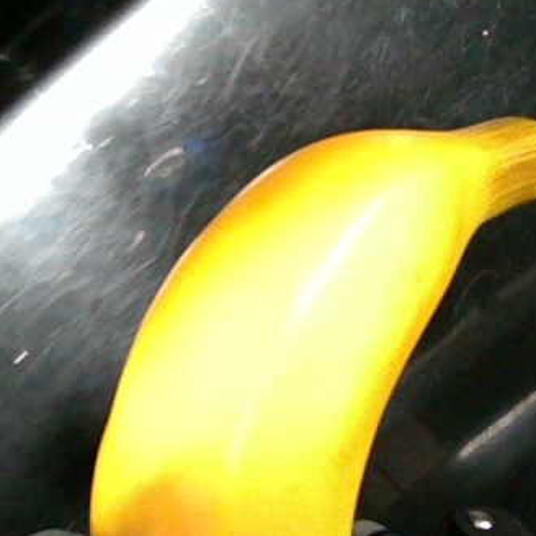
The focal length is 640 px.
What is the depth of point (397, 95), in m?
0.16
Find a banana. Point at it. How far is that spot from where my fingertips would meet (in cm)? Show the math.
Where the fingertips would meet: at (225, 490), depth ≈ 16.4 cm
Banana: at (293, 391), depth ≈ 9.2 cm
Forward = object depth - fingertip depth = 9.2 - 16.4 = -7.2 cm
Right of the fingertips ≈ 1.4 cm
Down from the fingertips ≈ -4.2 cm
Straight-line distance = √(forward² + right² + down²) = √((-7.2)² + 1.4² + (-4.2)²) = 8.5 cm
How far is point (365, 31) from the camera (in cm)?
15.3
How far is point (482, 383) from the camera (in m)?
0.17
